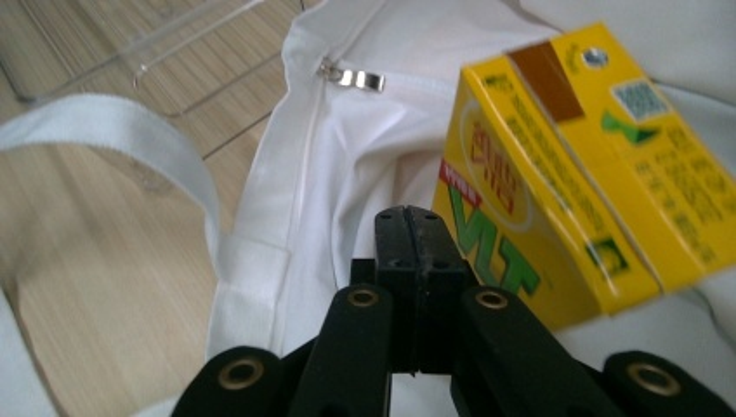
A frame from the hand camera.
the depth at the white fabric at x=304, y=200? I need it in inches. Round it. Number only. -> 7
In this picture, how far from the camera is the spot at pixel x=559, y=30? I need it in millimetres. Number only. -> 182
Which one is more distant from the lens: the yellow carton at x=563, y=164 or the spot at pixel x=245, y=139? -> spot at pixel x=245, y=139
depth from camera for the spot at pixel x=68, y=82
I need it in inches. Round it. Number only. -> 10
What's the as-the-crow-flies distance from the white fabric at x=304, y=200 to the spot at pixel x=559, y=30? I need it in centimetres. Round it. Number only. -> 15
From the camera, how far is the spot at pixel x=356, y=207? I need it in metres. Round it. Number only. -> 0.16
